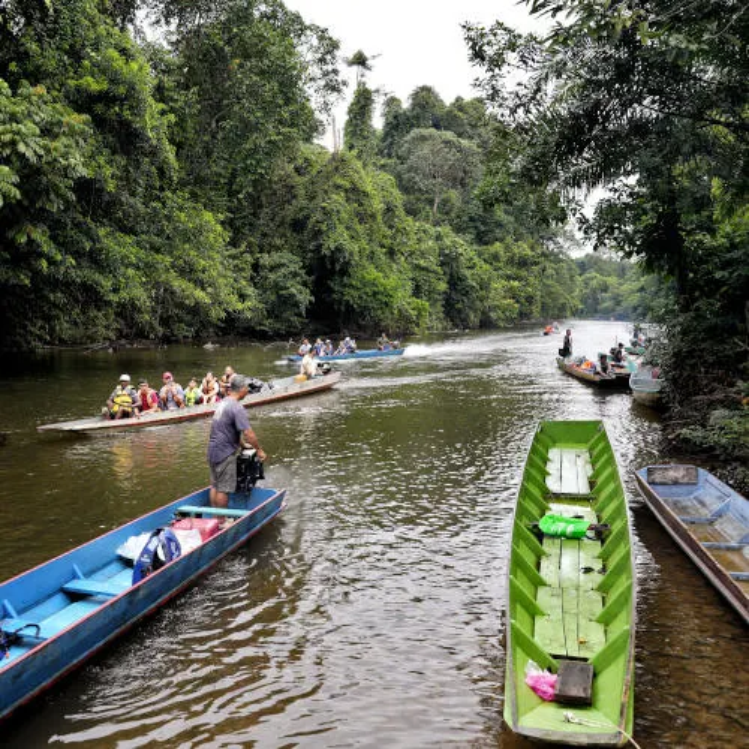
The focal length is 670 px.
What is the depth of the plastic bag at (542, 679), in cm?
467.6
